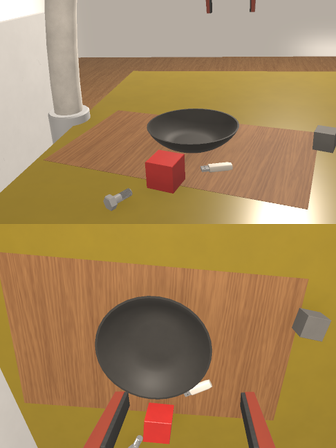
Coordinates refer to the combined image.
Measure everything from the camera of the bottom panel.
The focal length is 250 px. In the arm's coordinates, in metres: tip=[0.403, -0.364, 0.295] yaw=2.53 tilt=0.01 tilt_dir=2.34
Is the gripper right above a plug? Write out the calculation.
Plug: at (199, 388)
Where the gripper would land: (192, 294)
Gap right in the picture ≈ 0.010 m
Gap up in the picture ≈ -0.157 m
Picture right, in the arm's axes = (cos(yaw), sin(yaw)) = (cos(2.53), sin(2.53)) = (-0.819, 0.574)
Picture up, in the arm's axes = (-sin(yaw), cos(yaw)) = (-0.574, -0.819)
Move = gap right × picture right + gap up × picture up = 0.010 × (-0.819, 0.574) + (-0.157) × (-0.574, -0.819) = (0.082, 0.134) m
New position = tip + move = (0.403, -0.364) + (0.082, 0.134) = (0.485, -0.230) m
Length of the move = √(0.082² + 0.134²) = 0.157 m
Lined up (within 0.02 m)? 0.157 ≥ 0.02, so no
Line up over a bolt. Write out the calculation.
Bolt: at (134, 447)
Where the gripper would land: (192, 294)
Gap right in the picture ≈ -0.107 m
Gap up in the picture ≈ -0.281 m
Picture right, in the arm's axes = (cos(yaw), sin(yaw)) = (cos(2.53), sin(2.53)) = (-0.819, 0.574)
Picture up, in the arm's axes = (-sin(yaw), cos(yaw)) = (-0.574, -0.819)
Move = gap right × picture right + gap up × picture up = -0.107 × (-0.819, 0.574) + (-0.281) × (-0.574, -0.819) = (0.249, 0.169) m
New position = tip + move = (0.403, -0.364) + (0.249, 0.169) = (0.652, -0.195) m
Length of the move = √(0.249² + 0.169²) = 0.301 m
Lined up to begin with (within 0.02 m)? 0.301 ≥ 0.02, so no
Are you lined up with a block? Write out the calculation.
Block: at (311, 324)
Where the gripper would land: (192, 294)
Gap right in the picture ≈ 0.164 m
Gap up in the picture ≈ -0.035 m
Picture right, in the arm's axes = (cos(yaw), sin(yaw)) = (cos(2.53), sin(2.53)) = (-0.819, 0.574)
Picture up, in the arm's axes = (-sin(yaw), cos(yaw)) = (-0.574, -0.819)
Move = gap right × picture right + gap up × picture up = 0.164 × (-0.819, 0.574) + (-0.035) × (-0.574, -0.819) = (-0.114, 0.123) m
New position = tip + move = (0.403, -0.364) + (-0.114, 0.123) = (0.289, -0.241) m
Length of the move = √((-0.114)² + 0.123²) = 0.168 m
Lined up (within 0.02 m)? 0.168 ≥ 0.02, so no
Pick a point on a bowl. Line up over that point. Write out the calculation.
Bowl: at (153, 347)
Where the gripper would land: (192, 294)
Gap right in the picture ≈ -0.063 m
Gap up in the picture ≈ -0.084 m
Picture right, in the arm's axes = (cos(yaw), sin(yaw)) = (cos(2.53), sin(2.53)) = (-0.819, 0.574)
Picture up, in the arm's axes = (-sin(yaw), cos(yaw)) = (-0.574, -0.819)
Move = gap right × picture right + gap up × picture up = -0.063 × (-0.819, 0.574) + (-0.084) × (-0.574, -0.819) = (0.100, 0.033) m
New position = tip + move = (0.403, -0.364) + (0.100, 0.033) = (0.503, -0.331) m
Length of the move = √(0.100² + 0.033²) = 0.105 m
Lined up to begin with (within 0.02 m)? 0.105 ≥ 0.02, so no
